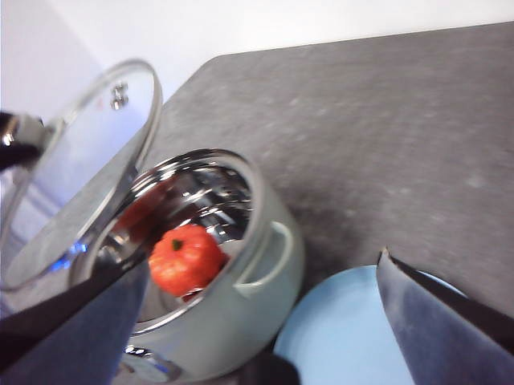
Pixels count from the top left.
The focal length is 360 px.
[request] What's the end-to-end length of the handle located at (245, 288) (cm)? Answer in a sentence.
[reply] Tip to tip, the handle located at (245, 288) measures about 7.0 centimetres.
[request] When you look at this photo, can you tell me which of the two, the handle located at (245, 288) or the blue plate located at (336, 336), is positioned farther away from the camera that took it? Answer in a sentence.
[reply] Of the handle located at (245, 288) and the blue plate located at (336, 336), the one sitting further away is the blue plate.
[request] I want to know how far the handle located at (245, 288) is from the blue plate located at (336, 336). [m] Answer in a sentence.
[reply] A straight line from the handle located at (245, 288) to the blue plate located at (336, 336) would be 0.123 metres long.
